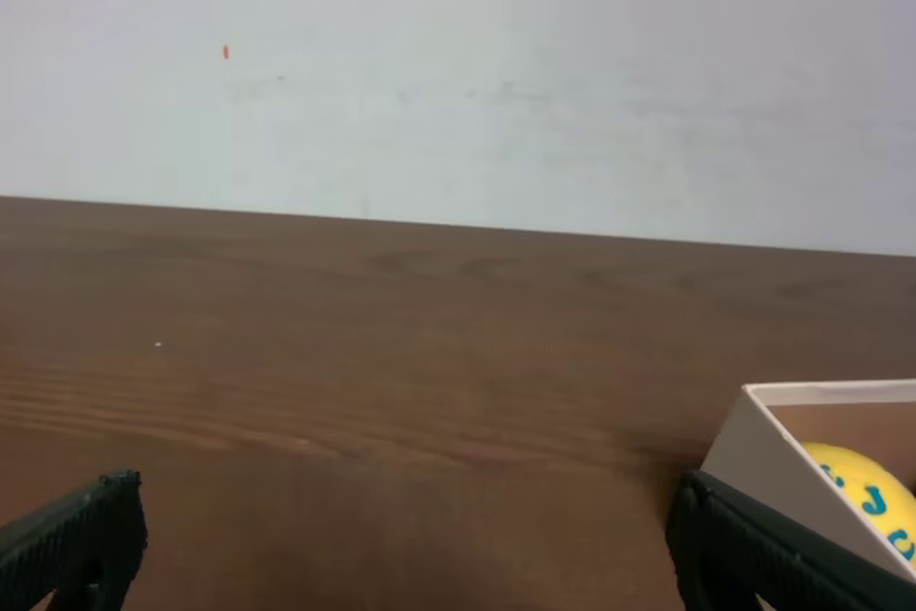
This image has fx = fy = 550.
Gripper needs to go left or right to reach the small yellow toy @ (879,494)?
right
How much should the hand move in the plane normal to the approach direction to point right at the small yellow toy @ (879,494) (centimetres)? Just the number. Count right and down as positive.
[18.1, 8.2]
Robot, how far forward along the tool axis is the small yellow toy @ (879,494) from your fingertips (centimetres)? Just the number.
8.3
